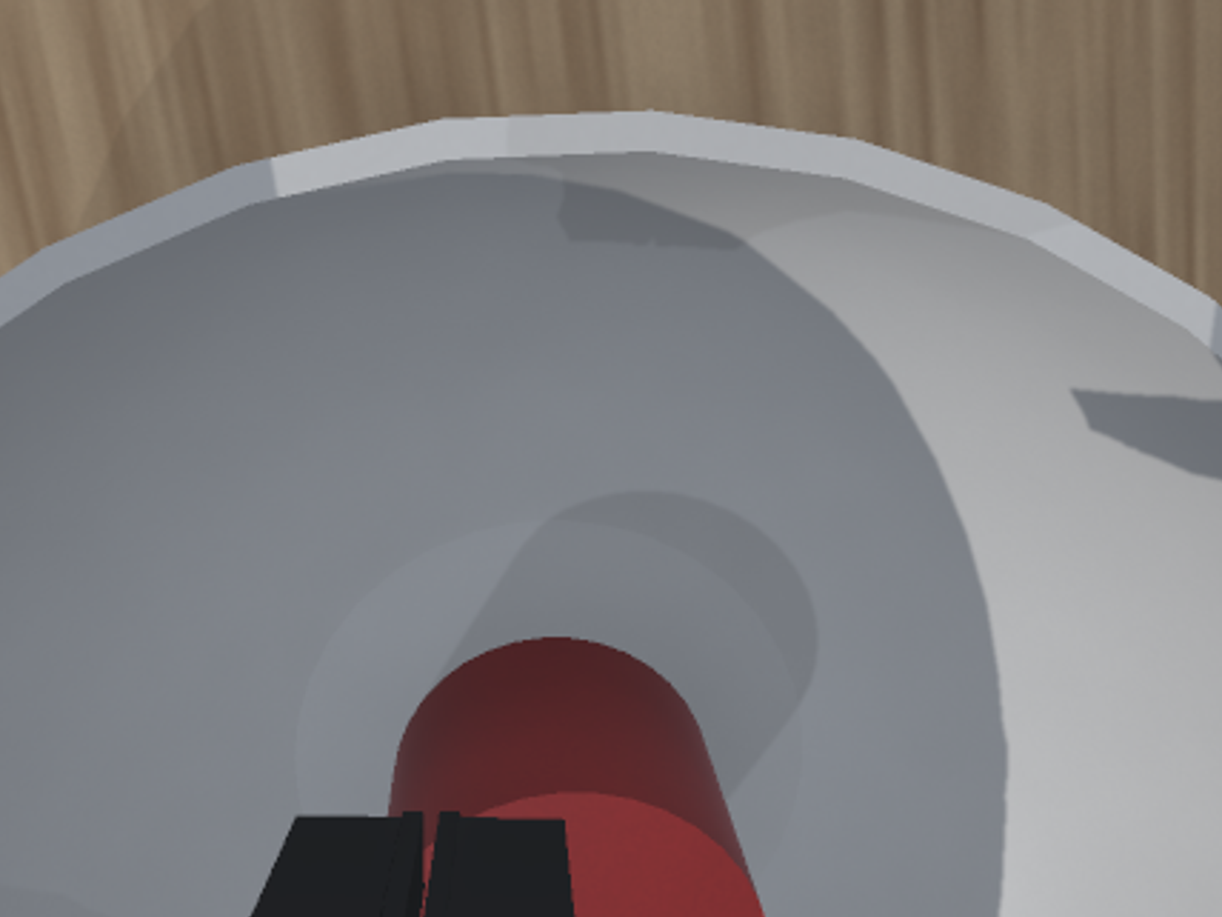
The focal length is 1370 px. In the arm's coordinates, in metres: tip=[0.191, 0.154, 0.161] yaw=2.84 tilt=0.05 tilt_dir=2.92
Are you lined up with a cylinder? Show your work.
Cylinder: pixel (626, 852)
Where the gripper would land: (460, 463)
Error right in the picture ≈ 0.019 m
Error up in the picture ≈ -0.034 m
Picture right, in the arm's axes = (cos(yaw), sin(yaw)) = (cos(2.84), sin(2.84)) = (-0.955, 0.297)
Picture up, in the arm's axes = (-sin(yaw), cos(yaw)) = (-0.297, -0.955)
Move = error right × picture right + error up × picture up = 0.019 × (-0.955, 0.297) + (-0.034) × (-0.297, -0.955) = (-0.008, 0.038) m
Target = tip + move = (0.191, 0.154) + (-0.008, 0.038) = (0.183, 0.192) m
Distance to move = √((-0.008)² + 0.038²) = 0.039 m
Lined up (within 0.02 m)? 0.039 ≥ 0.02, so no
